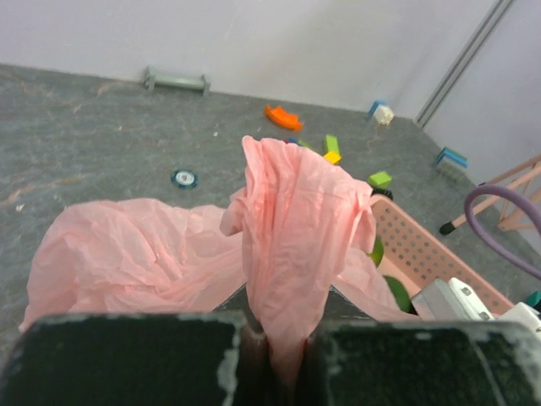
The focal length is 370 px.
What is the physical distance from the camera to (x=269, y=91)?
0.83 m

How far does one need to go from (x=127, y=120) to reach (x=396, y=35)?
0.62m

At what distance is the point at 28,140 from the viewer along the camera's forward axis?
0.52 meters

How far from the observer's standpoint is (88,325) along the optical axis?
34mm

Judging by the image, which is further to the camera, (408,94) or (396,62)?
(408,94)

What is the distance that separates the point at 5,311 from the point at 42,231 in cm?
10.0

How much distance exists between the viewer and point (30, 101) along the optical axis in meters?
0.57

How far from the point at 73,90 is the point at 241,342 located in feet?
2.29

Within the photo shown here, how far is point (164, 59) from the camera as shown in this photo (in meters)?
0.70

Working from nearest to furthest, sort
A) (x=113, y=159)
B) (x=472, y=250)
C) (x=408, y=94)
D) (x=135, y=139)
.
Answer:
(x=113, y=159), (x=135, y=139), (x=472, y=250), (x=408, y=94)

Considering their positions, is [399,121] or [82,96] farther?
[399,121]

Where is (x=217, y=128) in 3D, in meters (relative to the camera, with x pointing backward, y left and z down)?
(-0.684, 0.096, -0.138)

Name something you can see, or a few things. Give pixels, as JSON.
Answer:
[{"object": "bag", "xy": [303, 211]}]

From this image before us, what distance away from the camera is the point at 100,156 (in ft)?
1.77

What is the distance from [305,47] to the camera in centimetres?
77.7

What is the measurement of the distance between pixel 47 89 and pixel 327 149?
1.630 ft

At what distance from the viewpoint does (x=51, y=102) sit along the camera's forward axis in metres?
0.58

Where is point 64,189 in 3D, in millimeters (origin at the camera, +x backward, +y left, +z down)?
(-478, 259, -17)
